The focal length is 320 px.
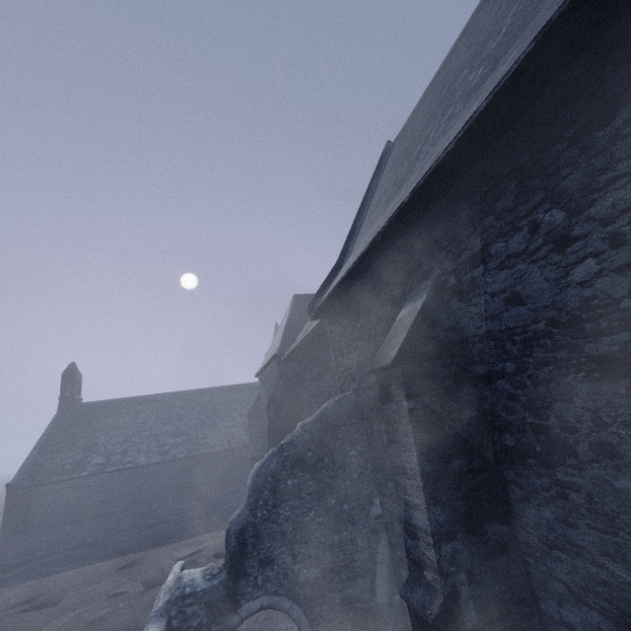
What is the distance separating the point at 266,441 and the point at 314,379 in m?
8.66

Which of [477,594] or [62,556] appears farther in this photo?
[62,556]

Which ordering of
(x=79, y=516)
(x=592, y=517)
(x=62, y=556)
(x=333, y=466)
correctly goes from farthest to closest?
(x=79, y=516), (x=62, y=556), (x=333, y=466), (x=592, y=517)

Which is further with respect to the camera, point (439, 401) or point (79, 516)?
point (79, 516)

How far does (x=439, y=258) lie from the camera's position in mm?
4418

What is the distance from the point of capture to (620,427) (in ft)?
8.39

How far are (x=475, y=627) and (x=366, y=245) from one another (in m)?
5.11

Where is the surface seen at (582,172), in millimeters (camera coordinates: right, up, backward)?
(2293, 1234, -2713)

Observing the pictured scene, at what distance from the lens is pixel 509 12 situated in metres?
4.94

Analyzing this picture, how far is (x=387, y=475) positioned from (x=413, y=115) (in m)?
10.1

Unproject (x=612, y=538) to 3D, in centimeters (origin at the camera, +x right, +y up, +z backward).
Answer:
(250, -188, -265)

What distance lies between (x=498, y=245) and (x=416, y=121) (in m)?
6.92

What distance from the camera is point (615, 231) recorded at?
2516 millimetres

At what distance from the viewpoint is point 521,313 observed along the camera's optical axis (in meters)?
3.31

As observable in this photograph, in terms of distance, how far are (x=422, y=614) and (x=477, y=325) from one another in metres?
3.10

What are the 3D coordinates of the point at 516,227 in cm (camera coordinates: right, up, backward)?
(211, 93, -331)

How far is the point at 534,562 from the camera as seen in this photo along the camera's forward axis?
3320 millimetres

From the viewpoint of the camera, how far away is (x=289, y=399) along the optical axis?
15766 millimetres

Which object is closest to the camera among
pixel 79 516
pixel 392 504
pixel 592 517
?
pixel 592 517

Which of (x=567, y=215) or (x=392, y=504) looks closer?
(x=567, y=215)

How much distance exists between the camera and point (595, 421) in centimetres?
272

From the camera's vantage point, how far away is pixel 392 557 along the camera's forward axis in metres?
6.06

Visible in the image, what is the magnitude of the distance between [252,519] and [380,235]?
5.60 meters
